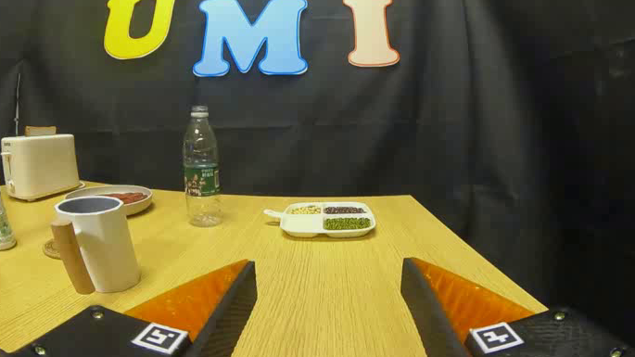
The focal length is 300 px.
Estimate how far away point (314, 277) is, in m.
0.30
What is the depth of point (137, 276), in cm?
25.0
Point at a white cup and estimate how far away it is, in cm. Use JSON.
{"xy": [102, 223], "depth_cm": 21.7}
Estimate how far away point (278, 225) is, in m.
0.48
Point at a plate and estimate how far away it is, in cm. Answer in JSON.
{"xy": [139, 205], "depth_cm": 48.4}
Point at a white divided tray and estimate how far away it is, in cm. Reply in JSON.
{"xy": [300, 223], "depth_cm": 43.6}
